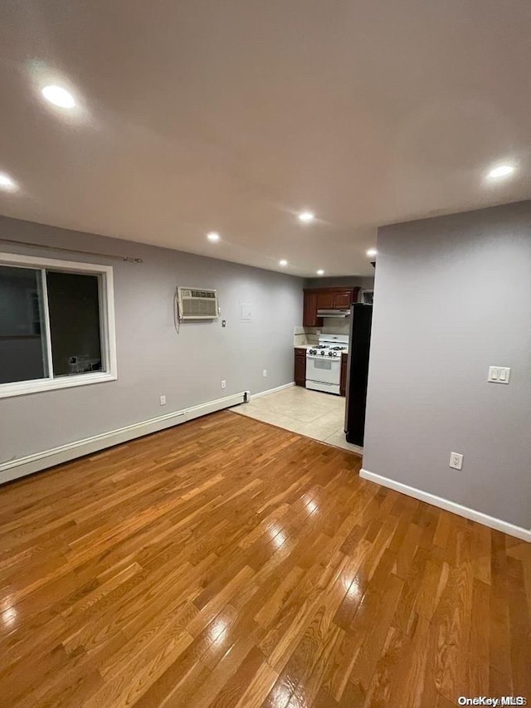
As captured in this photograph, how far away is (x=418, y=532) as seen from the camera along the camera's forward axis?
6.98ft

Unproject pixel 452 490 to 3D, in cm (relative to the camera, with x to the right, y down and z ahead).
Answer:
(150, 109, 235)

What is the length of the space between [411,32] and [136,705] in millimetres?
2458

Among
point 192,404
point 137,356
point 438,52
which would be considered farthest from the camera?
point 192,404

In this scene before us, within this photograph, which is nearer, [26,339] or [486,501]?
[486,501]

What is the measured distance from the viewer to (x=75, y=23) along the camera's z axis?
79 cm

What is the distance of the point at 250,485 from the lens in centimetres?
266

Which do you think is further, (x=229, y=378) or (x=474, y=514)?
(x=229, y=378)

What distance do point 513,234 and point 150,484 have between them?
11.2 feet

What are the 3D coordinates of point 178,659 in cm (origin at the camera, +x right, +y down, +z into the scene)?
(-39, 137, 132)

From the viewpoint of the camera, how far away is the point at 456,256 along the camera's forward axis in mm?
2186

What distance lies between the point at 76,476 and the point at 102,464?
0.26m

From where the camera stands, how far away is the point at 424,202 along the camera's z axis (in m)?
1.97

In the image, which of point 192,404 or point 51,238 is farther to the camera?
point 192,404

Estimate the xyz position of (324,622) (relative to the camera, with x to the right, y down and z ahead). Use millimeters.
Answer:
(299, 1356, 1483)

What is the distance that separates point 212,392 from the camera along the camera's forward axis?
14.6ft

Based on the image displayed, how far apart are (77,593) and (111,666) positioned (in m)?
0.50

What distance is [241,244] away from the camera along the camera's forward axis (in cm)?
335

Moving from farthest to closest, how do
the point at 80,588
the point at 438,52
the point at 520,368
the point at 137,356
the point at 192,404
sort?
1. the point at 192,404
2. the point at 137,356
3. the point at 520,368
4. the point at 80,588
5. the point at 438,52

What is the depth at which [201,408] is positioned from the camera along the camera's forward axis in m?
4.26

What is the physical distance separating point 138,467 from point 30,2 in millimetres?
3051

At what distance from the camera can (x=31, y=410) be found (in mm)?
2729

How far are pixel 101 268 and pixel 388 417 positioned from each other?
3.19 m
